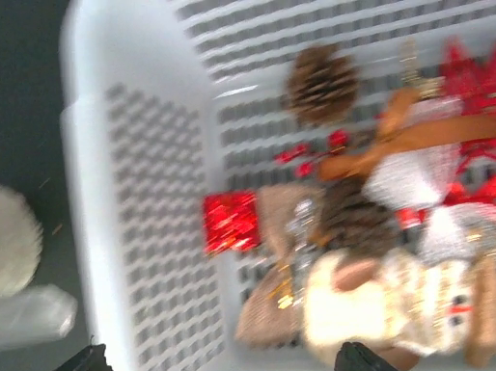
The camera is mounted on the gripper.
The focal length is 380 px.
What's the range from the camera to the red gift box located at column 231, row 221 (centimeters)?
22.7 cm

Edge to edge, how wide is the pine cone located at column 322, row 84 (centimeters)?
4.1 cm

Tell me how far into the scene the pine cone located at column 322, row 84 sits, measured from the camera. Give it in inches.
8.4 in

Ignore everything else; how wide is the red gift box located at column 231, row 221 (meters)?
0.035 m

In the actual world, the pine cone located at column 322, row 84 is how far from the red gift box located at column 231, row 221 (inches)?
3.7 in

